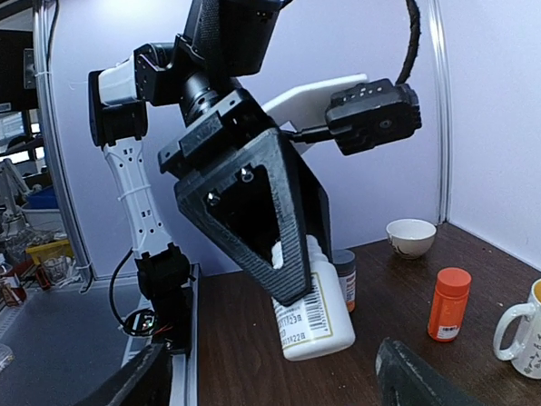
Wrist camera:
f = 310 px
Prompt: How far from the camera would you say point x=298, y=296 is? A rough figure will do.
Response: ~13 cm.

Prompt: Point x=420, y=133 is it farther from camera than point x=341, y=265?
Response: Yes.

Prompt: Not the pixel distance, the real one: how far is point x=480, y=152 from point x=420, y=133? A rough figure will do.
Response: ~18 cm.

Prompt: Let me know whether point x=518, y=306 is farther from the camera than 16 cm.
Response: Yes.

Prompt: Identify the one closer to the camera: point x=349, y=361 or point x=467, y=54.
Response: Point x=349, y=361.

